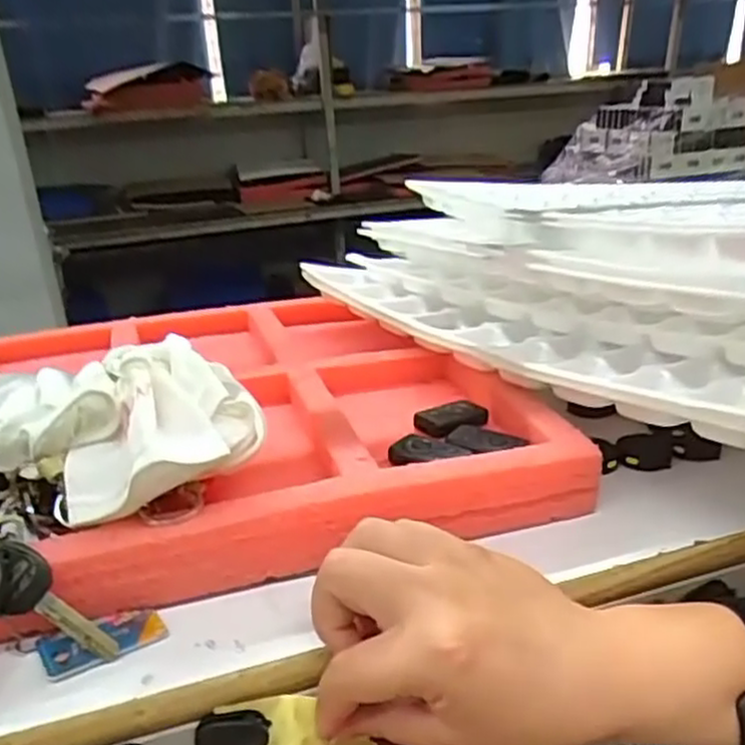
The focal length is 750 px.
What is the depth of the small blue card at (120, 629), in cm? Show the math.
Endpoints: (41, 662), (159, 615)
Physical size ≈ 5.4 cm
Size in pixels = sqrt((159 - 41)^2 + (662 - 615)^2) = 127 px
Depth = focal length * physical size / size in pixels = 750 * 5.4 / 127 = 31.9 cm
